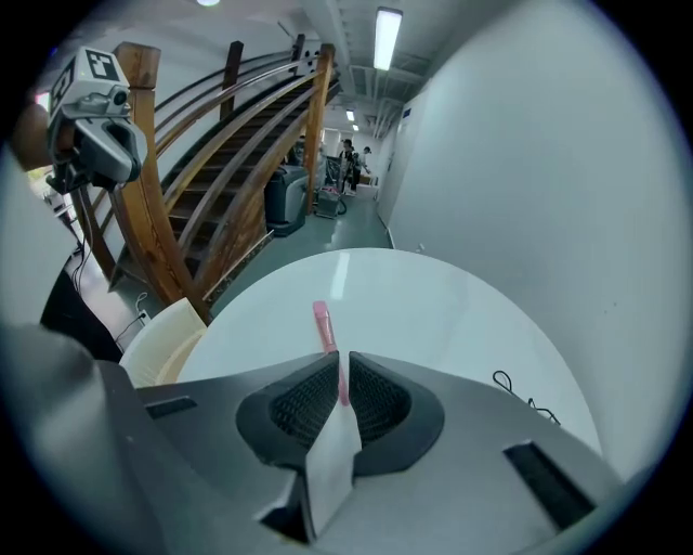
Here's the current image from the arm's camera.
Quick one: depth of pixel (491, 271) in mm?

485 millimeters.

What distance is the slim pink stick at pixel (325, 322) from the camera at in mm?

174 millimeters.

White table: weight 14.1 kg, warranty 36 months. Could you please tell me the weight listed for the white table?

14.1 kg

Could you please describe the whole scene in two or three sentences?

A gripper is over a white table, with a slim pink item between its dark fingers and a thin black cord lying to the right. On the left are a wooden staircase with railings and another device held up in the air. A corridor with ceiling lights leads away to some people in the background, alongside a plain pale wall.

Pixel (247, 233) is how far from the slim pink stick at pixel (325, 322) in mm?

1389 millimeters.

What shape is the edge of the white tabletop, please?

Rounded, like a circle

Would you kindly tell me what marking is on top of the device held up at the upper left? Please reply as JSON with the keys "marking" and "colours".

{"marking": "square blocky code-like marker", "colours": ["black", "white"]}

